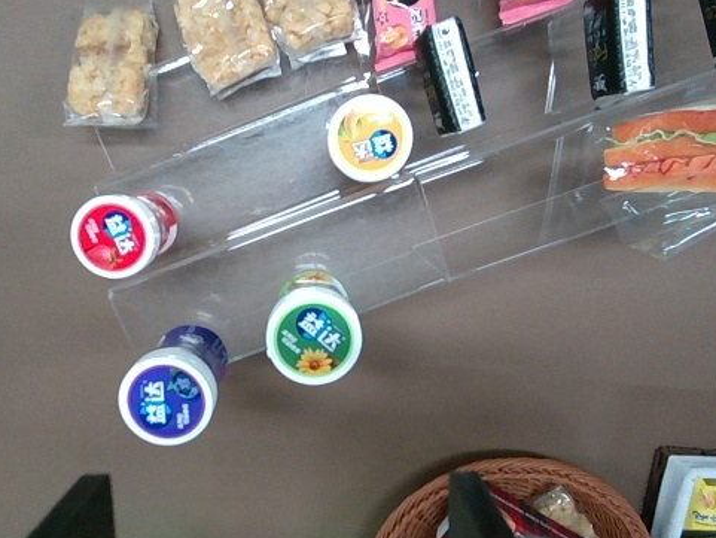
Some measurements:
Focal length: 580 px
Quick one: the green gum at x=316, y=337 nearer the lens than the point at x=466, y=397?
Yes
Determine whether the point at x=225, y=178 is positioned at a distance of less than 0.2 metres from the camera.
No
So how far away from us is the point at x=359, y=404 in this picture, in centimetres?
Roughly 57.6 centimetres
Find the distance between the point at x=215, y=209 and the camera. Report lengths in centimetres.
Roughly 53.2 centimetres
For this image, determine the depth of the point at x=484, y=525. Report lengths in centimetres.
Roughly 11.0 centimetres
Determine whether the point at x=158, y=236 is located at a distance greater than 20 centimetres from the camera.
Yes
